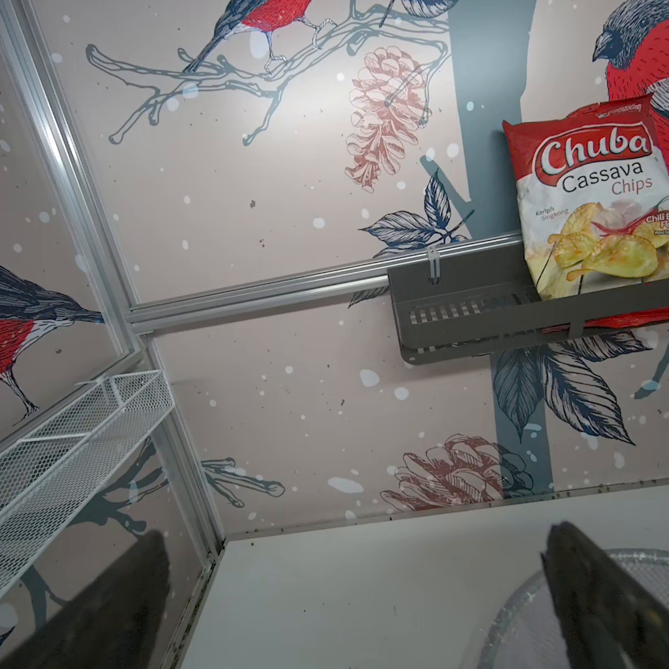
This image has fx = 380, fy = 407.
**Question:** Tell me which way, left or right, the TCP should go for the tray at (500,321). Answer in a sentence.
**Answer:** For alignment with the tray at (500,321), the direction of travel is right.

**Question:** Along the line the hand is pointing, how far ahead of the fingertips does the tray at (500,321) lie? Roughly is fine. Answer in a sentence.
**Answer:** The forward offset of the tray at (500,321) from the gripper's fingertips along the gripper's axis is 32 cm.

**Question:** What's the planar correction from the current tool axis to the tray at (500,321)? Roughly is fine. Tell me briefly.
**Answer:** Shift 17 cm to the right and 10 cm down.

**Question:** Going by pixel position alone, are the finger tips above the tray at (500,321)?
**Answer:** No.

